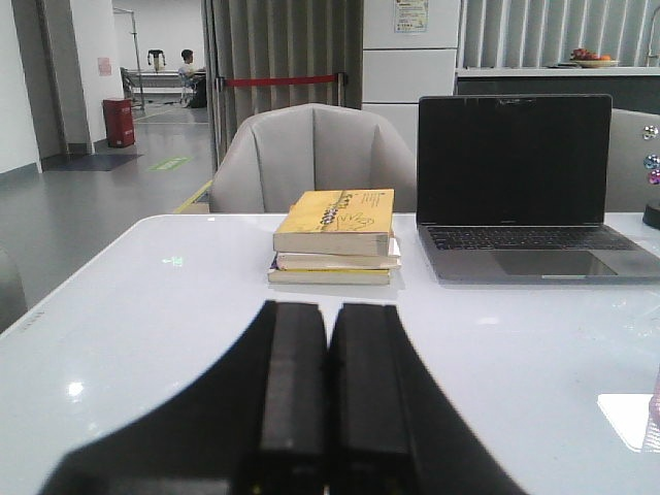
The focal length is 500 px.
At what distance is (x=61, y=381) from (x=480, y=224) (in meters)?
0.63

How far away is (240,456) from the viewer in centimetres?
6.8

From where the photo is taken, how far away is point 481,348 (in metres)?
0.49

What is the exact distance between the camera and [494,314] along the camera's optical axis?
0.56 metres

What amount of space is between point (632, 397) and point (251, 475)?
17.84 inches

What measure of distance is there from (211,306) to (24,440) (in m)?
0.23

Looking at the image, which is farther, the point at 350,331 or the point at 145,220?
the point at 145,220

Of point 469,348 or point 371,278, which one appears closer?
point 469,348

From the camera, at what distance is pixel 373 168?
1.17 m

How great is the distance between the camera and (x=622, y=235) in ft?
2.52

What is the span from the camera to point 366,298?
596 millimetres

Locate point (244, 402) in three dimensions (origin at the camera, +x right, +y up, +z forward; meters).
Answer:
(-0.014, -0.028, 0.080)

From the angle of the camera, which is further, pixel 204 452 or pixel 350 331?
pixel 350 331

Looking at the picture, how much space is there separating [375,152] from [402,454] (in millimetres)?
1120

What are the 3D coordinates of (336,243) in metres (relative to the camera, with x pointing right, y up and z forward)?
(0.007, -0.024, 0.624)

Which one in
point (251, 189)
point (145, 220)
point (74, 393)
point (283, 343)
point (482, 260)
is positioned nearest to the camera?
point (283, 343)

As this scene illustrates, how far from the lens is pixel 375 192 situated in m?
0.80

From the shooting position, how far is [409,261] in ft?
2.31

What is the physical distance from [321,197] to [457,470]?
72.7 centimetres

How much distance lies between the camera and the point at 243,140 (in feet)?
3.76

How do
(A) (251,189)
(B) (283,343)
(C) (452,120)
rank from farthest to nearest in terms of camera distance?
(A) (251,189), (C) (452,120), (B) (283,343)

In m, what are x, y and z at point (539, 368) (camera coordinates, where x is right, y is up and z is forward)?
(0.189, -0.130, 0.461)

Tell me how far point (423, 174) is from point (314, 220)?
0.23 m
